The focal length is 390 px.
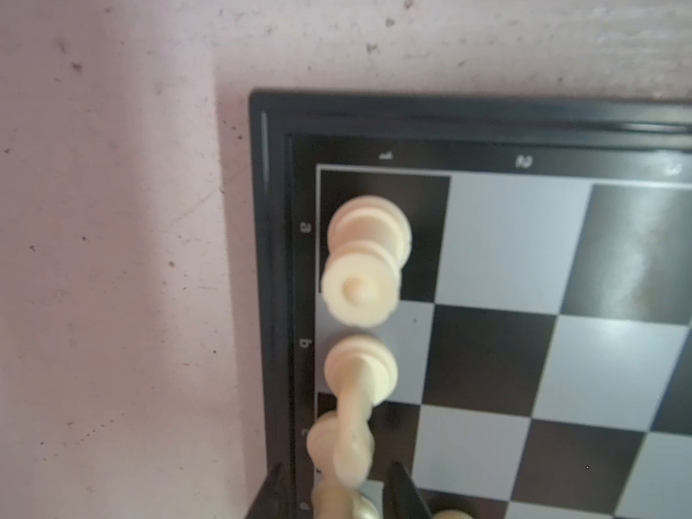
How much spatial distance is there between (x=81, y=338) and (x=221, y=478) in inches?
2.77

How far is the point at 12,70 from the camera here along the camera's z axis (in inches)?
4.02

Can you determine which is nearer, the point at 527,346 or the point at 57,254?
the point at 527,346

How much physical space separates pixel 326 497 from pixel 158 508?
11.1 cm

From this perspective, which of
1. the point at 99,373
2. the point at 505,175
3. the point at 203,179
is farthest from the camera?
the point at 99,373

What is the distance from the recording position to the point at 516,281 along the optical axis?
87mm

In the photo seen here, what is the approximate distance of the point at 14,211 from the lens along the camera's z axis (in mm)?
116

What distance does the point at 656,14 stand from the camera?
0.086m

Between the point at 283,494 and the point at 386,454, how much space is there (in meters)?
0.036

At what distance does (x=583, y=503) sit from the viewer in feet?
0.348

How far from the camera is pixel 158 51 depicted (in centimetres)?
9.7

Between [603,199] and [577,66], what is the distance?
31 millimetres

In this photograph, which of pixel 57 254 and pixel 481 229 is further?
pixel 57 254

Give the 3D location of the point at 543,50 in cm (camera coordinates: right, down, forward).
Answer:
(4.4, -4.4, 9.0)

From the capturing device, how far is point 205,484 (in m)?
0.149

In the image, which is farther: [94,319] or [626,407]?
[94,319]

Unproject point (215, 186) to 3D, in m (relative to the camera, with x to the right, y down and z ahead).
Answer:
(-0.036, -0.019, 0.108)

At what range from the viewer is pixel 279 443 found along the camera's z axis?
4.24 inches

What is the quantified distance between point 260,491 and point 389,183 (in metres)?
0.067

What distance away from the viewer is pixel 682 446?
0.097m

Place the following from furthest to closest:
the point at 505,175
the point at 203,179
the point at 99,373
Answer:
the point at 99,373 > the point at 203,179 > the point at 505,175

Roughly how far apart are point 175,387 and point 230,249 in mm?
55

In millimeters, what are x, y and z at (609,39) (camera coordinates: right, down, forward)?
(57, -45, 88)
